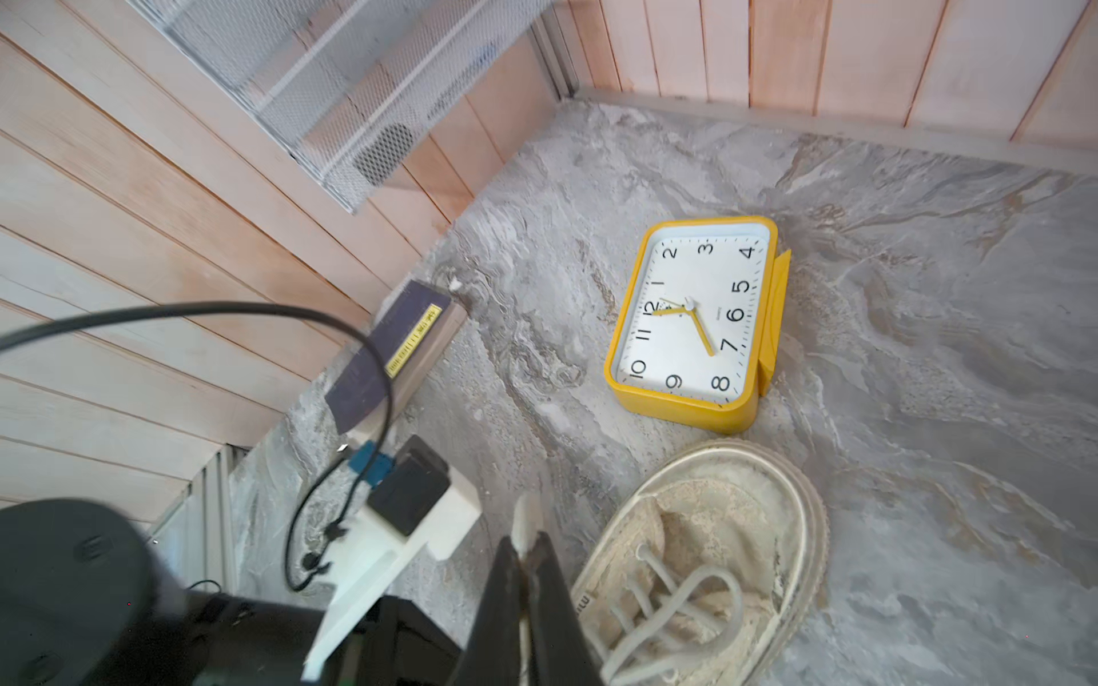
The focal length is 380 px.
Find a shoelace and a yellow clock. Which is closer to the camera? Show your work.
Shoelace: pixel (684, 655), depth: about 17.4 cm
Yellow clock: pixel (692, 355), depth: about 26.8 cm
Compare the depths: 17.4 < 26.8
Closer to the camera: shoelace
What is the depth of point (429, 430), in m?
0.398
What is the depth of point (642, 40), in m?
0.464
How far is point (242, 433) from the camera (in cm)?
57.1
